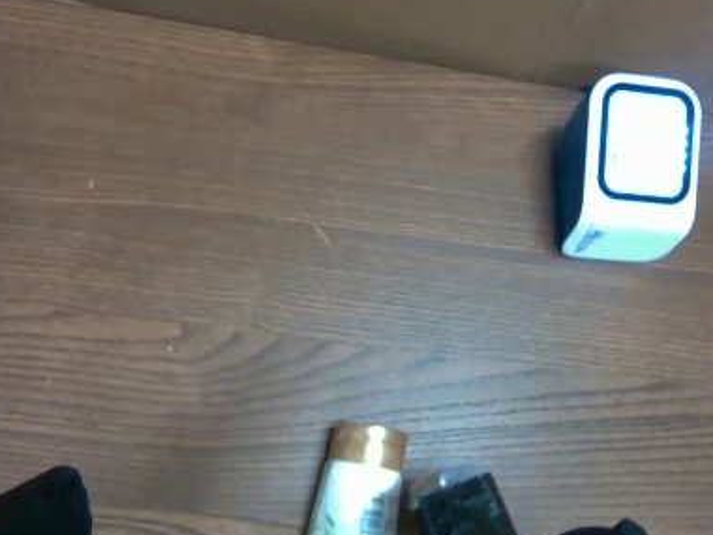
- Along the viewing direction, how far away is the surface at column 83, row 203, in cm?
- Approx. 46.3 centimetres.
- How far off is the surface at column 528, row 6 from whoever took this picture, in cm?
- Approx. 46.9 centimetres.
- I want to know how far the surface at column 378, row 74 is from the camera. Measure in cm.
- Approx. 52.7 centimetres.
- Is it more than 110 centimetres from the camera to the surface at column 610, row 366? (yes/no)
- No.
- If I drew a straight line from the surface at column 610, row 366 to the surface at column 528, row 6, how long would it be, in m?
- Approx. 0.286 metres.
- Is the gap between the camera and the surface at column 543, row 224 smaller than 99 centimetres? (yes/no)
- Yes.
